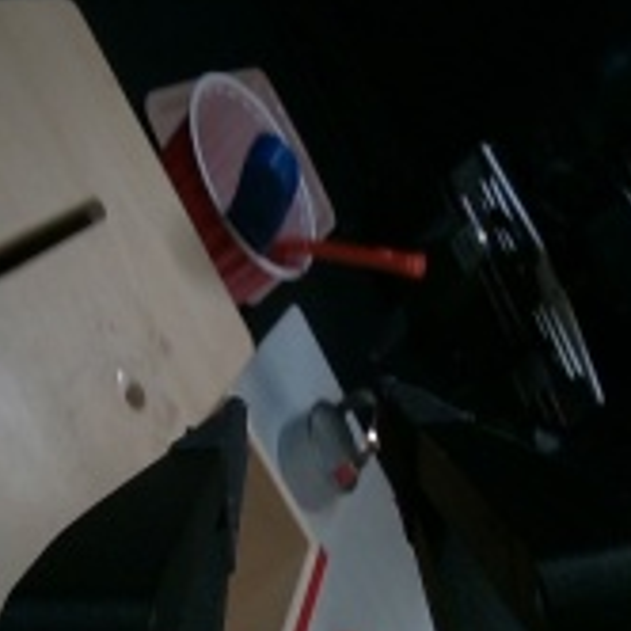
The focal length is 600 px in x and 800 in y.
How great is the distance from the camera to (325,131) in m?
0.697

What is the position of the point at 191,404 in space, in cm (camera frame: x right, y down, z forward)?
(-4.9, 2.6, 23.3)

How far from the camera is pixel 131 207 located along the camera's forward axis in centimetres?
24.5

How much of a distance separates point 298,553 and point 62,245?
0.519 feet

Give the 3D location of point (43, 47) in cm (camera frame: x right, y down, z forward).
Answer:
(-11.0, -8.1, 23.6)

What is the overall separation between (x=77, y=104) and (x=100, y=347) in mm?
83

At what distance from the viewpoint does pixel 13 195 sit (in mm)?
200

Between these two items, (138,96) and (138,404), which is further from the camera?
(138,96)

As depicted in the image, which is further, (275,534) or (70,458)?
(275,534)

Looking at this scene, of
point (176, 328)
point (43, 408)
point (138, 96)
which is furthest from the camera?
point (138, 96)

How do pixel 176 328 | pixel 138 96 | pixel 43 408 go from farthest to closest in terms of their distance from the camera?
pixel 138 96 → pixel 176 328 → pixel 43 408

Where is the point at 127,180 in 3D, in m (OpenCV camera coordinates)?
(-0.079, -0.043, 0.248)

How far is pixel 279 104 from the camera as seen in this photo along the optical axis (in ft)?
2.070

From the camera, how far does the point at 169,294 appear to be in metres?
0.244

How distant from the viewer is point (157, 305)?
23.6 centimetres

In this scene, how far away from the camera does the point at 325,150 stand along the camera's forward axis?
0.676 m

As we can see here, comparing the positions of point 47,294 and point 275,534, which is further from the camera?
point 275,534

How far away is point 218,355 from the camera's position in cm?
25.4

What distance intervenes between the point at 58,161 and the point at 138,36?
29.3 cm

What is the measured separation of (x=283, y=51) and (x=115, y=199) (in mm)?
494

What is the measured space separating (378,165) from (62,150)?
1.823 ft

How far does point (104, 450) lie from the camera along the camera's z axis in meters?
0.195

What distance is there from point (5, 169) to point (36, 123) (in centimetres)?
2.4
